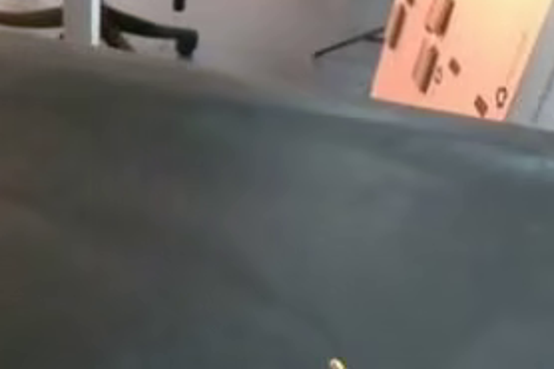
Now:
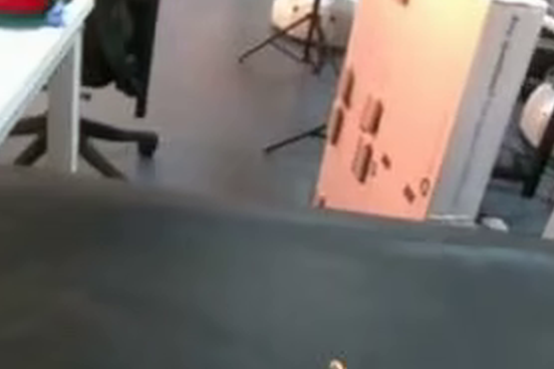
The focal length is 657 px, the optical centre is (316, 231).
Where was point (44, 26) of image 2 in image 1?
out of view
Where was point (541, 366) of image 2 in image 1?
out of view
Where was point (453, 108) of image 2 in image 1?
[545, 0]
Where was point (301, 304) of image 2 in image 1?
[378, 240]
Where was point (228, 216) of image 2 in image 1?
[271, 105]
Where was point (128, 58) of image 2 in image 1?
out of view
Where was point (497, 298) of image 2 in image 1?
out of view
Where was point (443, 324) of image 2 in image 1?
out of view
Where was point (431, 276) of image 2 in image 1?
out of view
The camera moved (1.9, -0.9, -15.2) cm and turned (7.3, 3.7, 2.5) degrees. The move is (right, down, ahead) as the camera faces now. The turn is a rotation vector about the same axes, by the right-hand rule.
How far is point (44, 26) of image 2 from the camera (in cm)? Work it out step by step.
Match in image 1: out of view, so can't triangulate
Estimated depth: about 79.9 cm
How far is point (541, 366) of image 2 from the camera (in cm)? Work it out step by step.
Match in image 1: out of view, so can't triangulate
Estimated depth: about 43.7 cm
